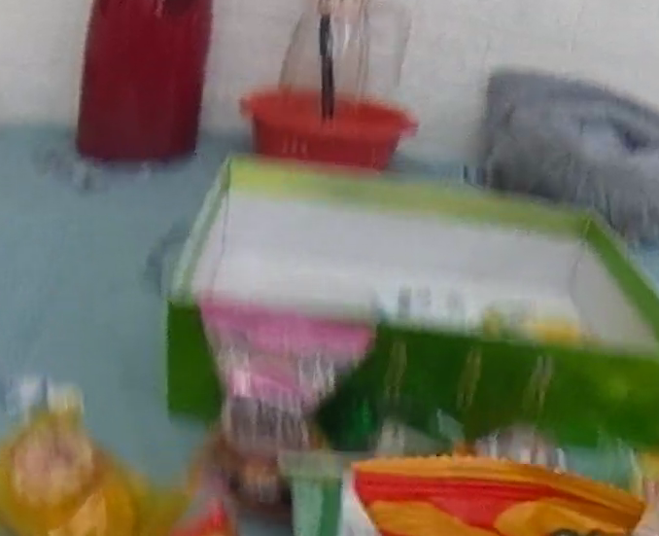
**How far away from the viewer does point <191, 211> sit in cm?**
60.9 cm

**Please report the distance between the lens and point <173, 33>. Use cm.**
68.1 cm

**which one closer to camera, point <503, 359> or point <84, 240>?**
point <503, 359>

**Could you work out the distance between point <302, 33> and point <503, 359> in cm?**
49.3 cm

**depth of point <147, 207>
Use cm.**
60.6 cm

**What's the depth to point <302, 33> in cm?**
72.3 cm

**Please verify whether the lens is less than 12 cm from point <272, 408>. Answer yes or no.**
no

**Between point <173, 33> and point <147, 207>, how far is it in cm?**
19.2 cm

